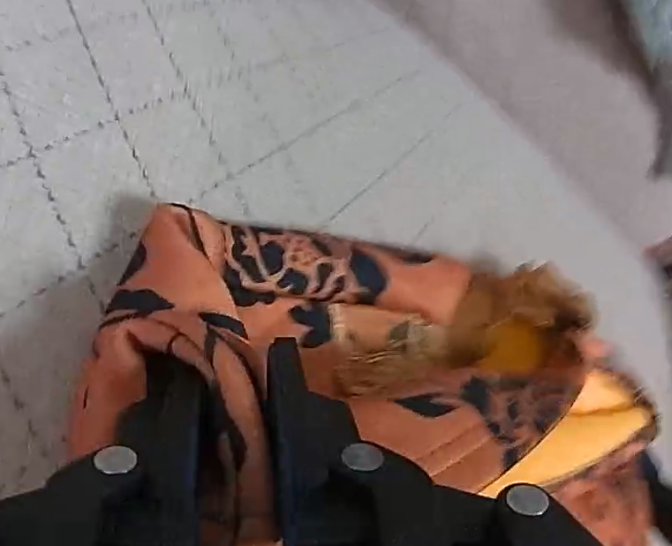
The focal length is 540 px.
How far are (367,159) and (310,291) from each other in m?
0.096

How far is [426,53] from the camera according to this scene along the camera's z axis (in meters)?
0.372

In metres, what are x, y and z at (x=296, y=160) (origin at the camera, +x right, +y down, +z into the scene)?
(-0.016, -0.045, 0.215)

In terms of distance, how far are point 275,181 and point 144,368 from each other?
0.374 ft

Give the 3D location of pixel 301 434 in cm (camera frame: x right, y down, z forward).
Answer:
(-0.5, 2.7, 8.9)

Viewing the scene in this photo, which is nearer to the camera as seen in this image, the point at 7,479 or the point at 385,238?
the point at 7,479

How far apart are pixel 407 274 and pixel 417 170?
90 mm

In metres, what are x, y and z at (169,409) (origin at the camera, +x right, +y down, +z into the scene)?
(-0.029, 0.025, 0.094)

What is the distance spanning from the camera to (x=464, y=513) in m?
0.076

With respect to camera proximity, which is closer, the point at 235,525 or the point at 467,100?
the point at 235,525

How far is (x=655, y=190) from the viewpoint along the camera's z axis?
23.42 inches

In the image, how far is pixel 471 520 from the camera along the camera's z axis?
75 millimetres

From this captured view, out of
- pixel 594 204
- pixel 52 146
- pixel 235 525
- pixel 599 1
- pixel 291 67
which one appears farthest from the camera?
pixel 594 204

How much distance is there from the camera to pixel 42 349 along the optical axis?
12.1 centimetres

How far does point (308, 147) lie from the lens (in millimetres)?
224

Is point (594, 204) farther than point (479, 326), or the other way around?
point (594, 204)

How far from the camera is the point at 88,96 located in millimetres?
149

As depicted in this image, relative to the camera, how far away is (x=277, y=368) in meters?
0.106

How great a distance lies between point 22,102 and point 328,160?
133 mm

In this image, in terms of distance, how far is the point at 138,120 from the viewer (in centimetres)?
16.1

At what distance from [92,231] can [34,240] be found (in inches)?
0.71

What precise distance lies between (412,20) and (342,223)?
0.763ft

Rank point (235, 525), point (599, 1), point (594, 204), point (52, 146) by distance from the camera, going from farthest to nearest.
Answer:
1. point (594, 204)
2. point (599, 1)
3. point (52, 146)
4. point (235, 525)
